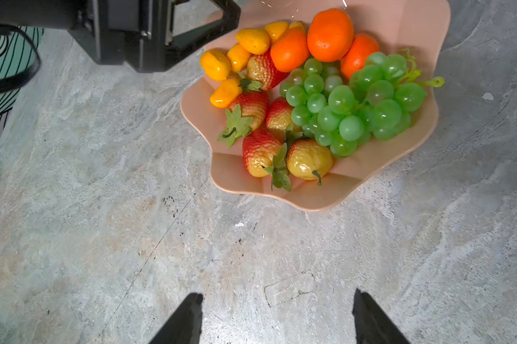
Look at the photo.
Is the target, the fruit bowl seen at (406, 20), left or right of where the fingers are? Tell me briefly. It's right for the fruit bowl.
What distance along the pointing axis separates the jaws from the fruit bowl? Tell me briefly. 7.9 in ahead.
How far is the fruit bowl displaced vertically from the end effector's aim, in the end effector frame? Tell me briefly. Nudge it 3.4 in up.
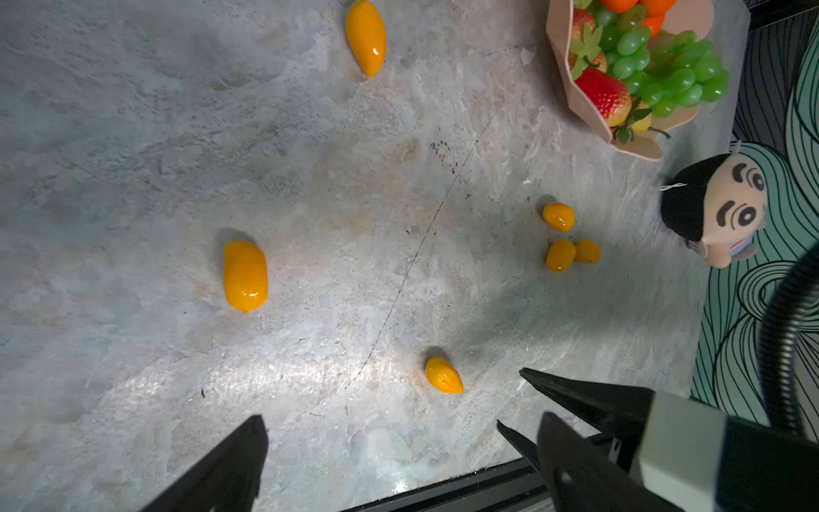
Is the target, the longer yellow fruit seen at (365, 25), left or right of where the fingers are? Tell me briefly. It's left for the longer yellow fruit seen at (365, 25).
What distance along the pointing axis separates the jaws from the longer yellow fruit seen at (365, 25)? Tell me briefly. 6.6 in ahead.
How far is the longer yellow fruit seen at (365, 25) displaced vertically from the end effector's aim, in the end effector frame? Tell me briefly. Nudge it 5.2 in up.
